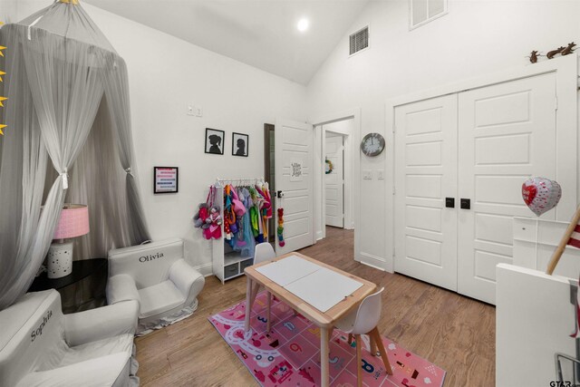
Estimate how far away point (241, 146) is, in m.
3.221
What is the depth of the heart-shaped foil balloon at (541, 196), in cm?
142.2
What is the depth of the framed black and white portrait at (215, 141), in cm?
296.1
